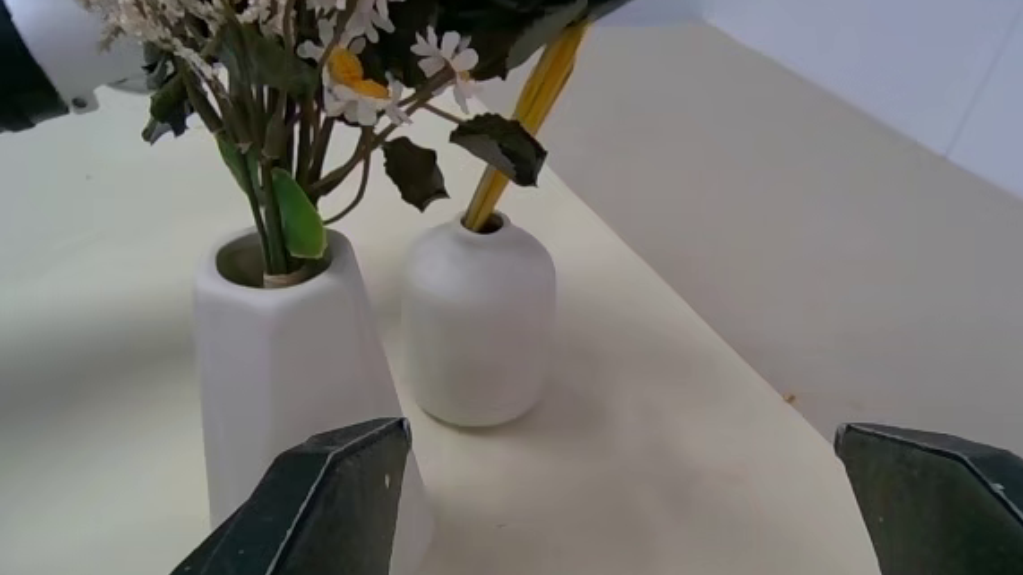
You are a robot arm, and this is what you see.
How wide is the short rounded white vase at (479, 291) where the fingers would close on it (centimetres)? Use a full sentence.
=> A gripper closing on the short rounded white vase at (479, 291) needs an opening of about 6.9cm.
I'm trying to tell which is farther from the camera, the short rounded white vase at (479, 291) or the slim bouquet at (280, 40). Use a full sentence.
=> Checking the short rounded white vase at (479, 291) against the slim bouquet at (280, 40), the farther from the camera turns out to be the short rounded white vase.
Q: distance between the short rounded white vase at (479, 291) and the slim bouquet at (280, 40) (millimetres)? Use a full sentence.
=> The direct distance between the short rounded white vase at (479, 291) and the slim bouquet at (280, 40) works out to 150mm.
